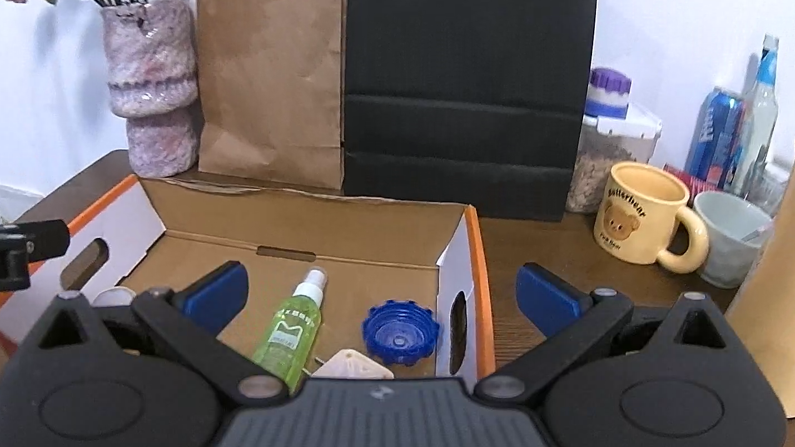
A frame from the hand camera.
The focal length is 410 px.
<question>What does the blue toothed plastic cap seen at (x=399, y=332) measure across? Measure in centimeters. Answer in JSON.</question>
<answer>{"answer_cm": 5.3}</answer>
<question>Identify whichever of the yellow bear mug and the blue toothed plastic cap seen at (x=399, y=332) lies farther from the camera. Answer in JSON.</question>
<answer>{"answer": "yellow bear mug"}</answer>
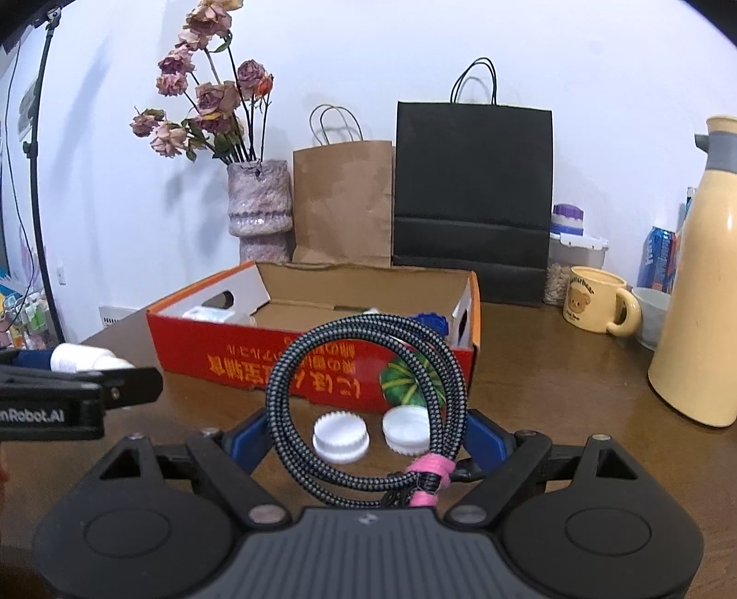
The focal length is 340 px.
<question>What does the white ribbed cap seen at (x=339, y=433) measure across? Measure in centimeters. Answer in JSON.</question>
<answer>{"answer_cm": 3.9}</answer>
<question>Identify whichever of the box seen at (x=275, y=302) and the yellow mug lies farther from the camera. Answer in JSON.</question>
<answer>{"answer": "box"}</answer>
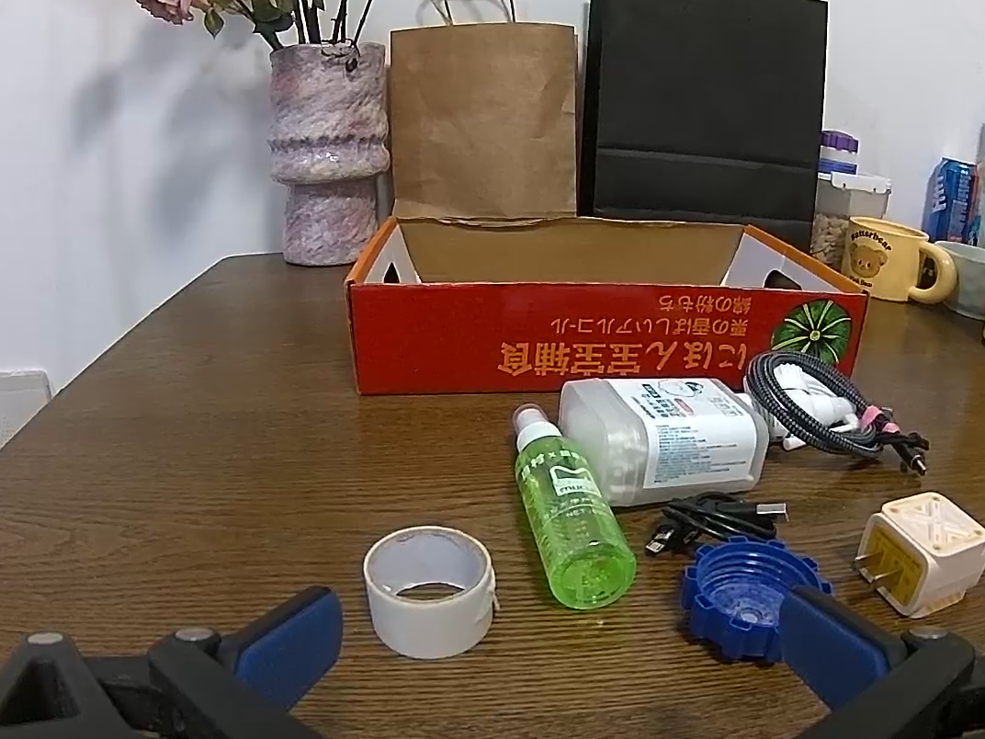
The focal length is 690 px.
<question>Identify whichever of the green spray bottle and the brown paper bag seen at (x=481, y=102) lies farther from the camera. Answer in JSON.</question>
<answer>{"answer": "brown paper bag"}</answer>
